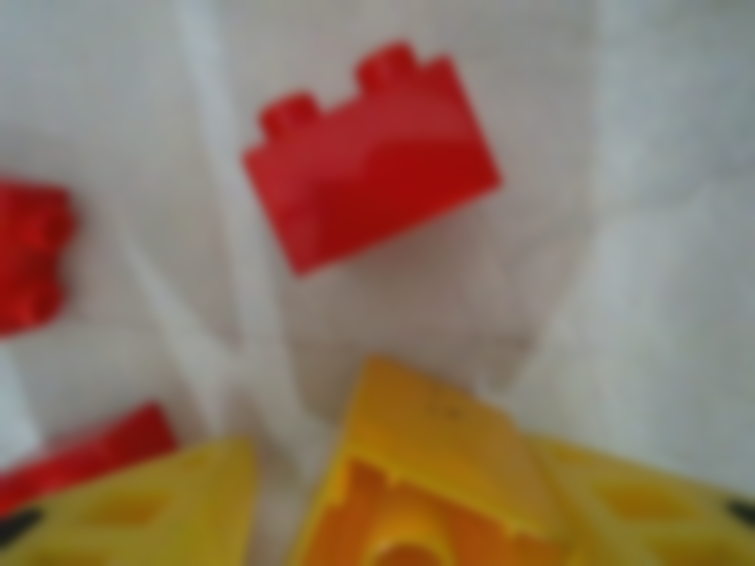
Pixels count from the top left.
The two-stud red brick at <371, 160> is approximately 2cm in width.
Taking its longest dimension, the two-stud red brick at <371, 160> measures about 3cm.
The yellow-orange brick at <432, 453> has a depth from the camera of 7cm.
